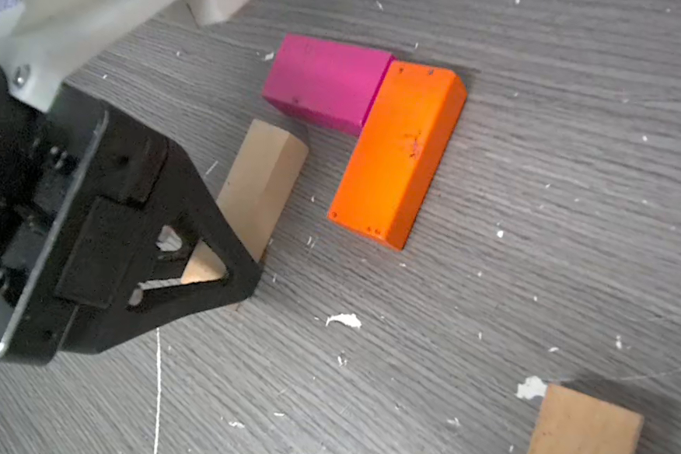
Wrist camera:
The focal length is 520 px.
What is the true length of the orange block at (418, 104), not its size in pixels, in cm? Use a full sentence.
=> The true length of the orange block at (418, 104), not its pixel size, is 6 centimeters.
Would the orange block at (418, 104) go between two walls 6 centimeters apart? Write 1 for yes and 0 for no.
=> 1
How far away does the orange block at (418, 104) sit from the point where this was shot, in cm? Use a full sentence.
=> Measured from the camera, the orange block at (418, 104) is 18 centimeters away.
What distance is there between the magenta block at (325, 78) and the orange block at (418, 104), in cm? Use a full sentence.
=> The actual distance between the magenta block at (325, 78) and the orange block at (418, 104) is close to 5 centimeters.
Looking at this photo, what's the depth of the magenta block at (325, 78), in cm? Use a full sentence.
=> The range from the camera to the magenta block at (325, 78) is 21 centimeters.
